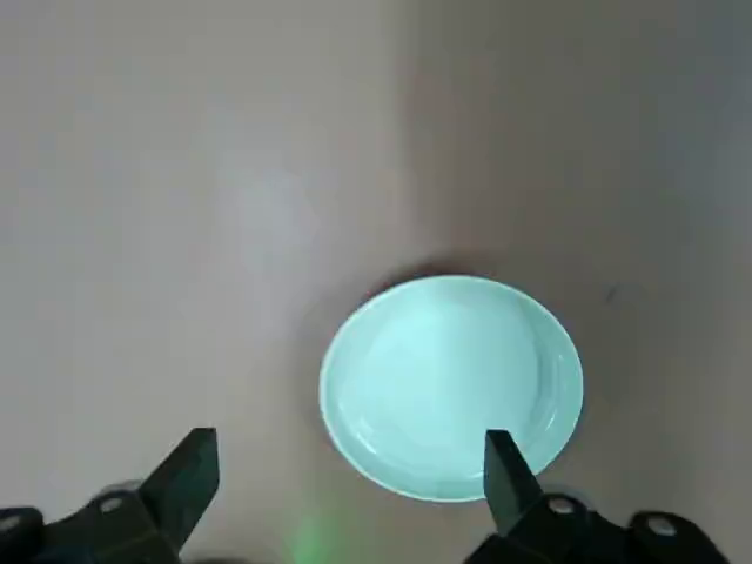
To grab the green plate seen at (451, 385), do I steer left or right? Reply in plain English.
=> Right for the green plate.
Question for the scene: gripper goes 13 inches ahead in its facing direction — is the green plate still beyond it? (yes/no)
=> No.
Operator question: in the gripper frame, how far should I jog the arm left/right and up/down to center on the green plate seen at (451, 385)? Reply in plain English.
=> Shift 2.5 inches to the right and 2.0 inches down.
